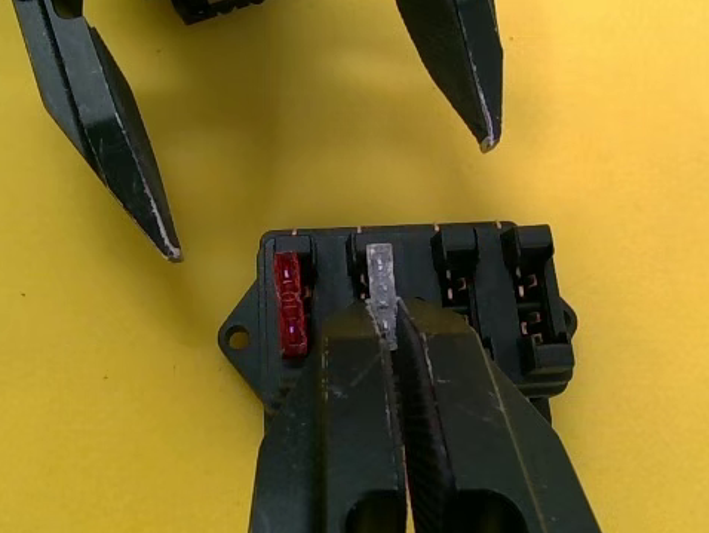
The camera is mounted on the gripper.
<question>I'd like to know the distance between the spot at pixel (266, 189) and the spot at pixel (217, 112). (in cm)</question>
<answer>3 cm</answer>
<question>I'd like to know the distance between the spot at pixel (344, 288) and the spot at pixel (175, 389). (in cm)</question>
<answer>4 cm</answer>
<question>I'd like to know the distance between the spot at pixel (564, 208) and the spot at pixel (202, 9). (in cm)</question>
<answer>11 cm</answer>
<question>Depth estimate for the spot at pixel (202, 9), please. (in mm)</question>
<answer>162 mm</answer>
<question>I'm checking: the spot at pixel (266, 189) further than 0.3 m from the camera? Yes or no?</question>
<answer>No</answer>
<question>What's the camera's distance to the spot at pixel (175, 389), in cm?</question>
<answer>13 cm</answer>
